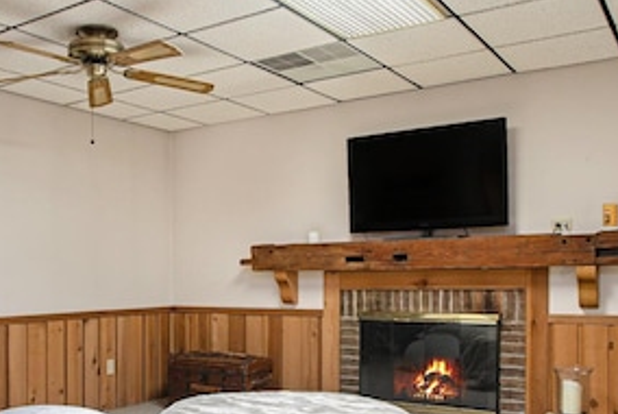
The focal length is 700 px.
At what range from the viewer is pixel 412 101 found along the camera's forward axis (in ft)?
17.9

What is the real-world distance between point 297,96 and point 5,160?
7.30 feet

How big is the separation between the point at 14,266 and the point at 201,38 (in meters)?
2.23

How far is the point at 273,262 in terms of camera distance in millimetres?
5717

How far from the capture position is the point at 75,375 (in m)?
5.24

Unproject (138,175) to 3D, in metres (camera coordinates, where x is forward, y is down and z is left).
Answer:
(6.15, -0.28, 1.53)

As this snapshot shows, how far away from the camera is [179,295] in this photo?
21.0 ft

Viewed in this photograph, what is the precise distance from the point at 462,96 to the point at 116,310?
3.20 meters

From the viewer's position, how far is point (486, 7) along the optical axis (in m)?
3.83

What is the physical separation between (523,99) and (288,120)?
1847 millimetres

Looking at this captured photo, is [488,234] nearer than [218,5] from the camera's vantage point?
No

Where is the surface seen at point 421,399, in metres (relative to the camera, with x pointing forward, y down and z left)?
(5.17, 1.41, -0.80)

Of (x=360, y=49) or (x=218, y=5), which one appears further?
(x=360, y=49)

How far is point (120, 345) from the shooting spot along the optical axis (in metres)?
5.73

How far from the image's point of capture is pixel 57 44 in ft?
13.1

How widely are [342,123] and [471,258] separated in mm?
1510

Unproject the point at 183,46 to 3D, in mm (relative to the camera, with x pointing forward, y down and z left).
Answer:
(4191, -936, 751)

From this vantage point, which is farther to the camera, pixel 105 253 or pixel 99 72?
pixel 105 253

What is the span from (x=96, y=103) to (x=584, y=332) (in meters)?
3.40

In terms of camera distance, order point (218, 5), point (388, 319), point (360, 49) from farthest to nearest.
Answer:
1. point (388, 319)
2. point (360, 49)
3. point (218, 5)

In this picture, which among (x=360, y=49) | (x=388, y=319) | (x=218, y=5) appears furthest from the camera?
(x=388, y=319)

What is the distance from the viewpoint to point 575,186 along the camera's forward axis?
4.94m

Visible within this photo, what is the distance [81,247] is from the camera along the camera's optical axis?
550 centimetres
